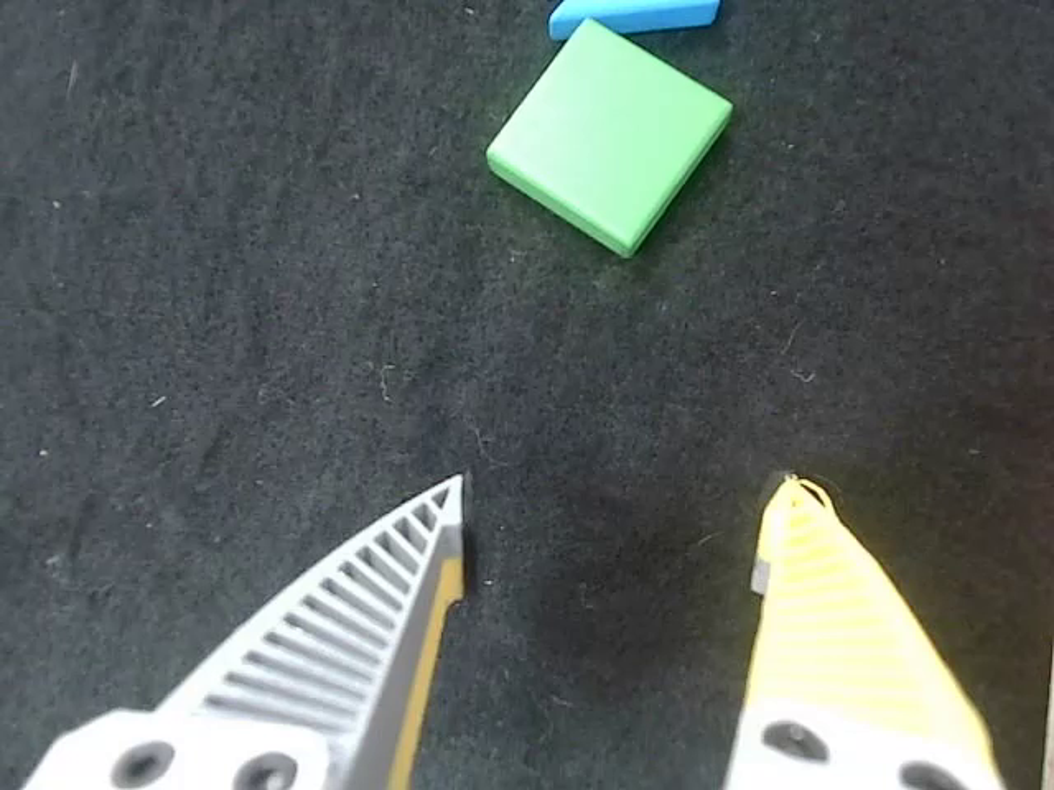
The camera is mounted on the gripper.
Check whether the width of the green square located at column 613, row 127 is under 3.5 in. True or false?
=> True
